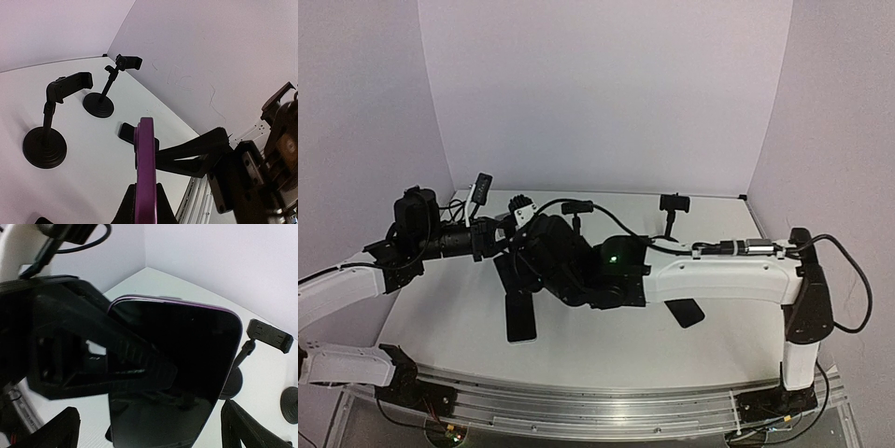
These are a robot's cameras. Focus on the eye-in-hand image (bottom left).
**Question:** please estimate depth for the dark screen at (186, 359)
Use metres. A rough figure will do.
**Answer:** around 0.10 metres

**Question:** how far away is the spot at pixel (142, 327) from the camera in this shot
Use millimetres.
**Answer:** around 88 millimetres

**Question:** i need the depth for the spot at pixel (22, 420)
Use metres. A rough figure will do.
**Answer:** around 0.28 metres

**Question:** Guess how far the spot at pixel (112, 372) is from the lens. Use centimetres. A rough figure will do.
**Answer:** around 9 centimetres

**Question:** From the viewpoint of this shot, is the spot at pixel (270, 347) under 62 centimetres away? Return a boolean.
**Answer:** true

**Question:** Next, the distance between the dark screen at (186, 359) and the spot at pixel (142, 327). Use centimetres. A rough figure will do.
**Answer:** around 3 centimetres

